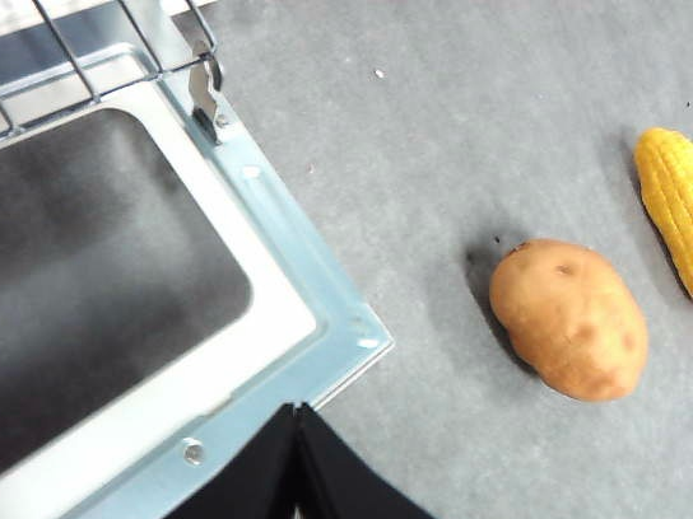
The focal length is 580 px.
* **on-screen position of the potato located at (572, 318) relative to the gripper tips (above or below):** above
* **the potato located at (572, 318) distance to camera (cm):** 28.5
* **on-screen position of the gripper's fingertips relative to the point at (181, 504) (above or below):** above
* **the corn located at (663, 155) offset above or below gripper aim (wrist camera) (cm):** up by 3.0
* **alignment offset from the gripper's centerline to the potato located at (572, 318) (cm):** right by 13.5, down by 3.5
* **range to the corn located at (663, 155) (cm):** 38.2
